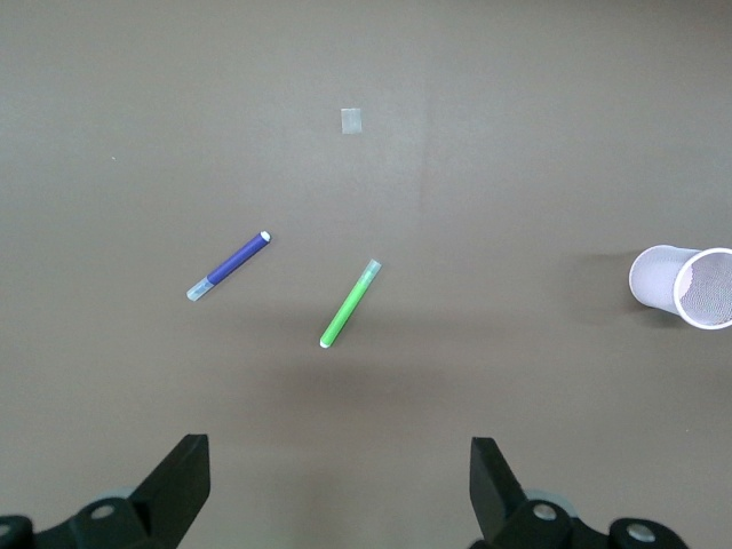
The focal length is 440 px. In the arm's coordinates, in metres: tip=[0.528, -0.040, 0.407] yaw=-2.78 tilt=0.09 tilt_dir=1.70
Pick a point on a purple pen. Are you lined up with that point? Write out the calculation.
Purple pen: at (260, 240)
Going straight down, the gripper lands at: (368, 273)
Gap right in the image ≈ -0.136 m
Gap up in the image ≈ 0.044 m
Image right, in the arm's axes = (cos(yaw), sin(yaw)) = (cos(-2.78), sin(-2.78)) = (-0.935, -0.354)
Image up, in the arm's axes = (-sin(yaw), cos(yaw)) = (0.354, -0.935)
Move = gap right · image right + gap up · image up = -0.136 · (-0.935, -0.354) + 0.044 · (0.354, -0.935) = (0.143, 0.007) m
Goal = tip + move = (0.528, -0.040) + (0.143, 0.007) = (0.671, -0.033) m
Distance to move = √(0.143² + 0.007²) = 0.143 m
Lined up (within 0.02 m)? 0.143 ≥ 0.02, so no
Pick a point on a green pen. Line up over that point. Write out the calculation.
Green pen: at (339, 320)
Going straight down, the gripper lands at: (368, 273)
Gap right in the image ≈ -0.039 m
Gap up in the image ≈ -0.060 m
Image right, in the arm's axes = (cos(yaw), sin(yaw)) = (cos(-2.78), sin(-2.78)) = (-0.935, -0.354)
Image up, in the arm's axes = (-sin(yaw), cos(yaw)) = (0.354, -0.935)
Move = gap right · image right + gap up · image up = -0.039 · (-0.935, -0.354) + (-0.060) · (0.354, -0.935) = (0.015, 0.070) m
Goal = tip + move = (0.528, -0.040) + (0.015, 0.070) = (0.543, 0.030) m
Distance to move = √(0.015² + 0.070²) = 0.072 m
Lined up before moving (within 0.02 m)? 0.072 ≥ 0.02, so no
